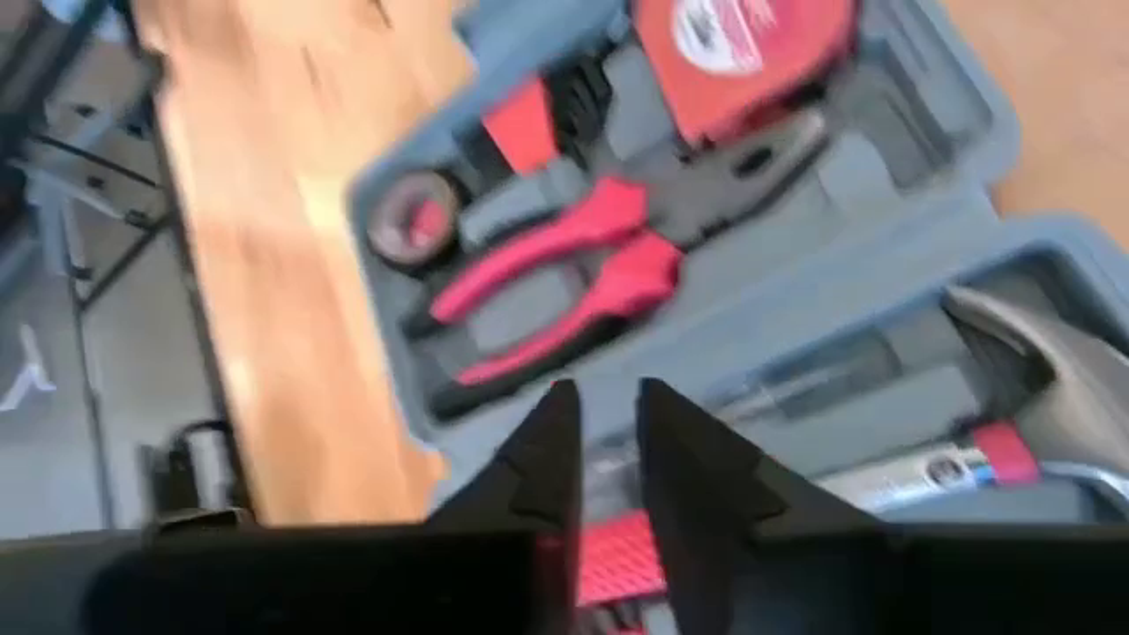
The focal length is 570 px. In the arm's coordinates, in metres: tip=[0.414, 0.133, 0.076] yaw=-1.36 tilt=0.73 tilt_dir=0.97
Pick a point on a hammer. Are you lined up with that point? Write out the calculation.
Hammer: at (1080, 392)
Going straight down, the gripper lands at: (706, 412)
Gap right in the picture ≈ 0.080 m
Gap up in the picture ≈ 0.005 m
Picture right, in the arm's axes = (cos(yaw), sin(yaw)) = (cos(-1.36), sin(-1.36)) = (0.209, -0.978)
Picture up, in the arm's axes = (-sin(yaw), cos(yaw)) = (0.978, 0.209)
Move = gap right × picture right + gap up × picture up = 0.080 × (0.209, -0.978) + 0.005 × (0.978, 0.209) = (0.022, -0.077) m
Target = tip + move = (0.414, 0.133) + (0.022, -0.077) = (0.436, 0.056) m
Distance to move = √(0.022² + (-0.077)²) = 0.080 m
Lined up (within 0.02 m)? 0.080 ≥ 0.02, so no
